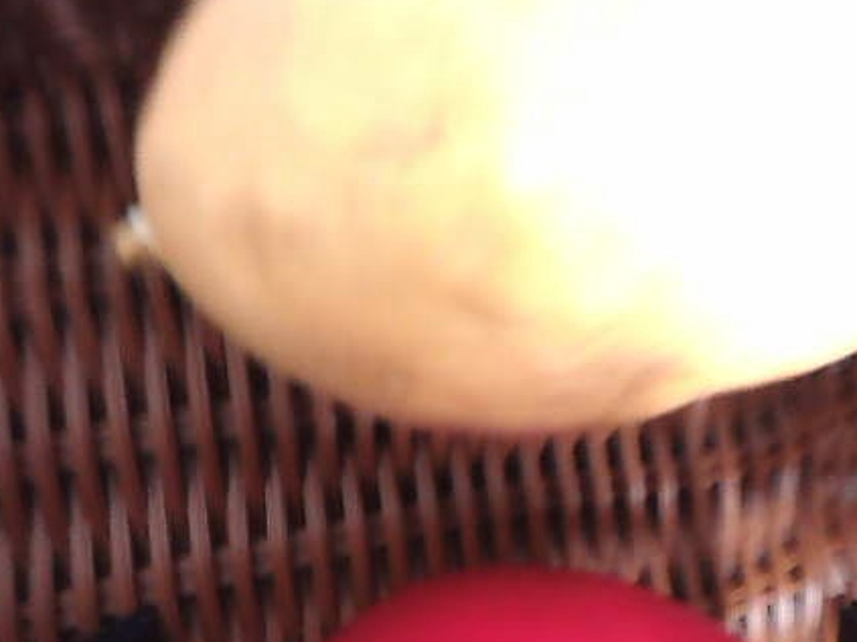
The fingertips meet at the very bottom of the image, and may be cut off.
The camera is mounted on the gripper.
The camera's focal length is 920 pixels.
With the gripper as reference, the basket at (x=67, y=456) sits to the left.
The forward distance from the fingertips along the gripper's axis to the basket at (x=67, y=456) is 1.5 centimetres.
